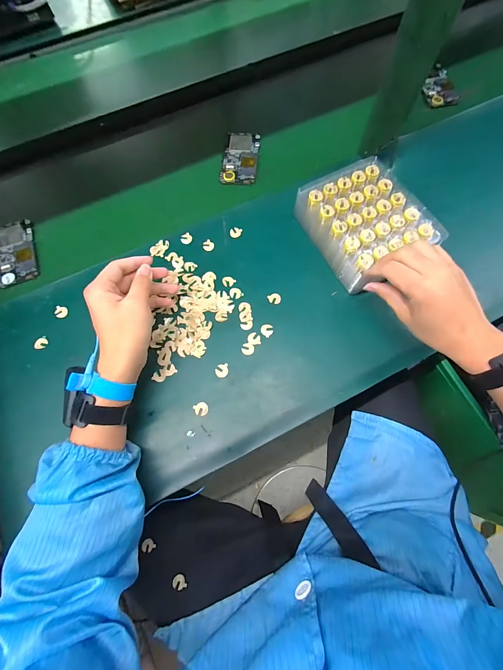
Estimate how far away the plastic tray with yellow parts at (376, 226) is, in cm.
44.1
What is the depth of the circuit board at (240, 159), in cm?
54.2
